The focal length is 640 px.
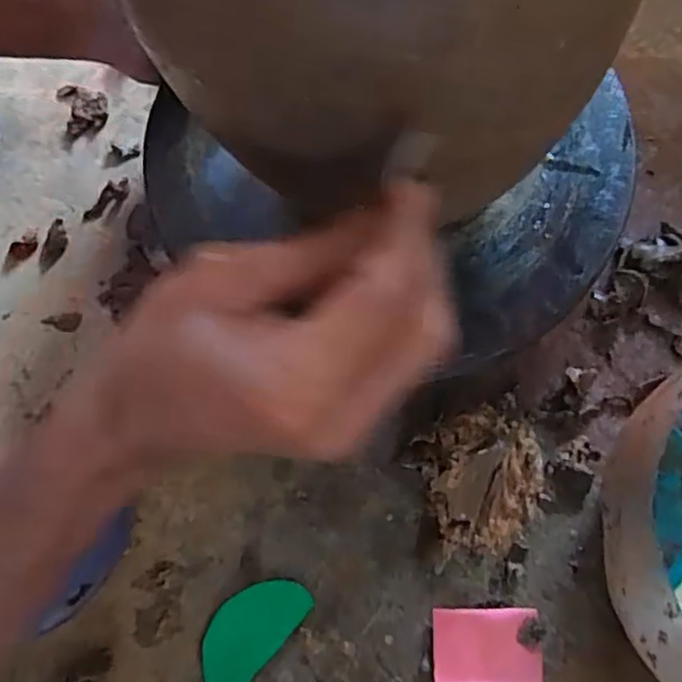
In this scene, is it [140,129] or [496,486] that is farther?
[140,129]

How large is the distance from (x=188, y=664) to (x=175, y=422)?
0.280 meters

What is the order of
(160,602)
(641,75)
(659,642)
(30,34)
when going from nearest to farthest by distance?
(659,642) < (30,34) < (160,602) < (641,75)

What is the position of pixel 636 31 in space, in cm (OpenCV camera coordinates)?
(27.8, -29.1, 56.9)

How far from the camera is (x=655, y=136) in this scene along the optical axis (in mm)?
542

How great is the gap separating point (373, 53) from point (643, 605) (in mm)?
301

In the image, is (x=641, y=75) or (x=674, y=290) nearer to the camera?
(x=674, y=290)

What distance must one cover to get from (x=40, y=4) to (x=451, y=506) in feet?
1.328

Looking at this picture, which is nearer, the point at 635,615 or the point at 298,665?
the point at 635,615

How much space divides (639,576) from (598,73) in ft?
0.822

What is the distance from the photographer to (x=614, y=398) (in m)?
0.471

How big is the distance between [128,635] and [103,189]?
34.9 centimetres

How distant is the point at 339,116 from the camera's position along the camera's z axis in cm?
23.8

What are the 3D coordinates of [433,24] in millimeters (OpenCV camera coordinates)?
(30, -102, 200)

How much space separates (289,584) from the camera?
1.491 ft

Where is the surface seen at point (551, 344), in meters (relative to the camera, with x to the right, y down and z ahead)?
(0.164, 0.002, 0.487)

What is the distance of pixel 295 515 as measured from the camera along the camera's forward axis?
46.8cm

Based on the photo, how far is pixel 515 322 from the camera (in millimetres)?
400

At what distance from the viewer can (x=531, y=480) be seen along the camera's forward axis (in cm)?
45.6

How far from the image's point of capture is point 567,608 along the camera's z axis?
43.4 centimetres

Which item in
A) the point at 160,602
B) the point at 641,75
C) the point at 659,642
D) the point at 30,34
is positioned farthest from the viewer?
the point at 641,75

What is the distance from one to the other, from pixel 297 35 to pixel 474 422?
31.4cm

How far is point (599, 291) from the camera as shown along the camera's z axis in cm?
49.4
